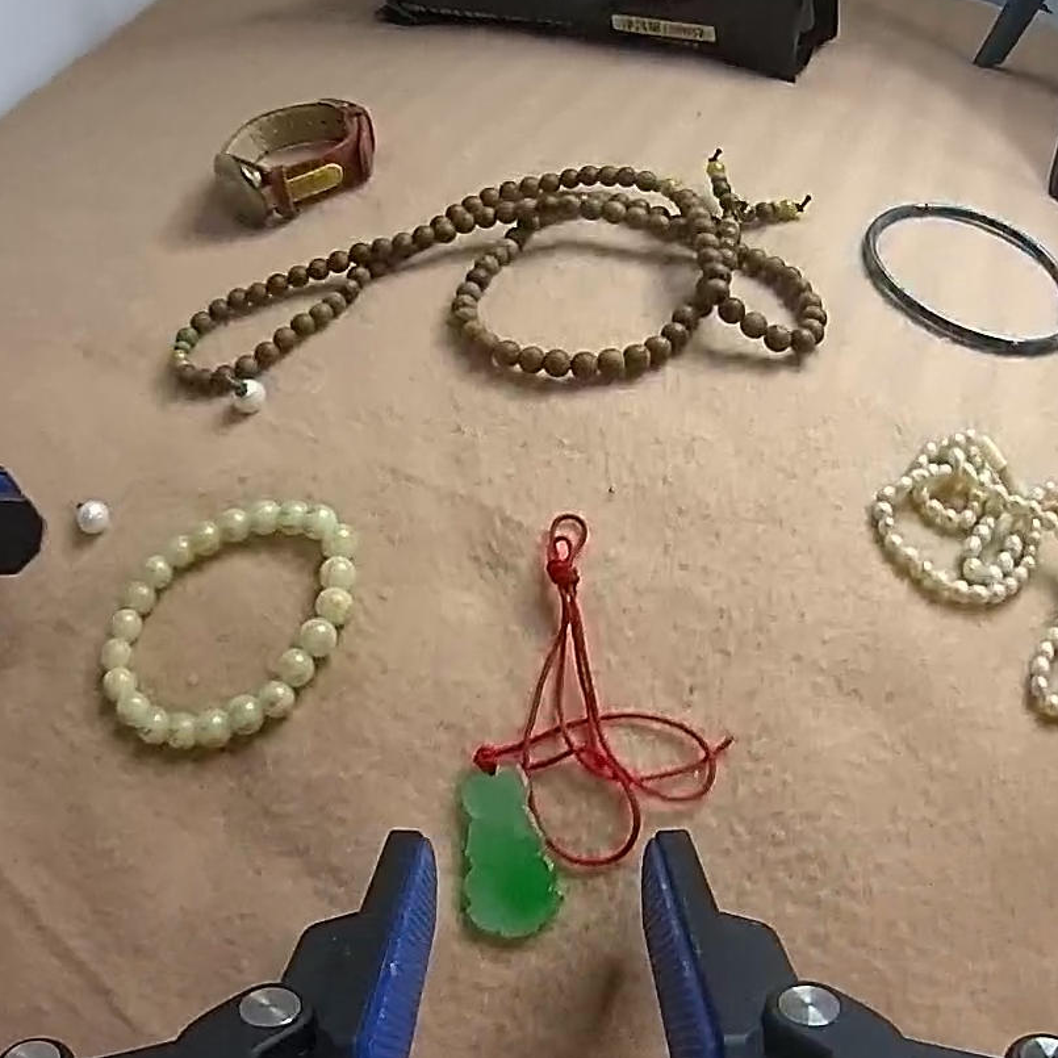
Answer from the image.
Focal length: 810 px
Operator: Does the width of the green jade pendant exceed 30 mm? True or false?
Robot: False
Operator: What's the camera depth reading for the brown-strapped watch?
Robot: Close to 230 mm.
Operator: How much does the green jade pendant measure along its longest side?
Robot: I make the green jade pendant about 31 mm.
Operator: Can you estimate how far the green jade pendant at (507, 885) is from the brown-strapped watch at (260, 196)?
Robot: Estimated: 231 mm.
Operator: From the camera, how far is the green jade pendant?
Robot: 137 mm, roughly.
